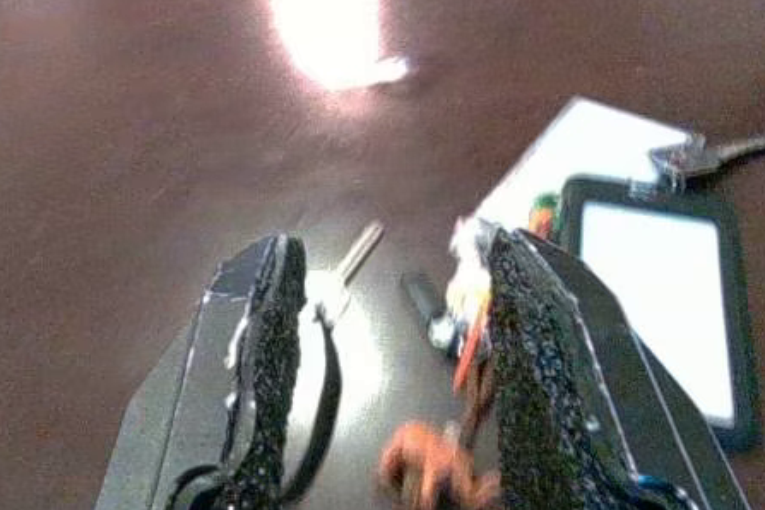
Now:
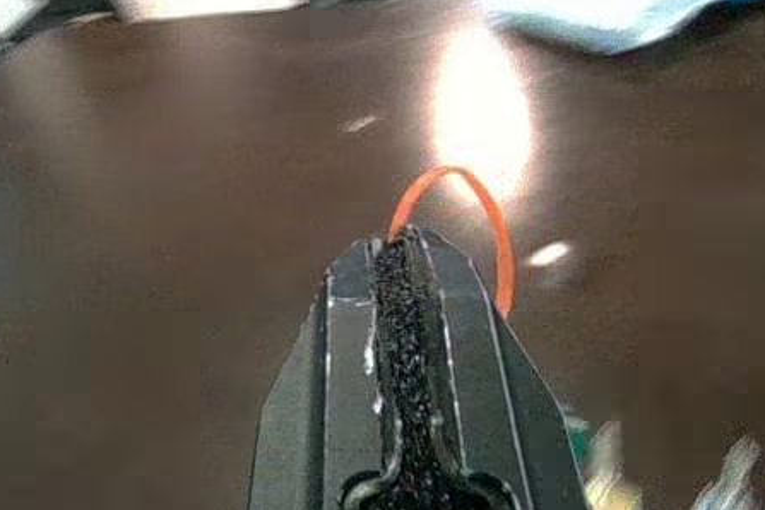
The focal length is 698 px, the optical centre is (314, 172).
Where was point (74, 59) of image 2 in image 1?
out of view
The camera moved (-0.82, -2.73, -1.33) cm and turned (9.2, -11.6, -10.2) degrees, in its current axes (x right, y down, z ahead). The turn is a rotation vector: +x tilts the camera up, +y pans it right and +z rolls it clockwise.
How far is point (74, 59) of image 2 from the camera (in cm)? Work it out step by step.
In image 1: out of view, so can't triangulate
Depth by eye: about 87.2 cm
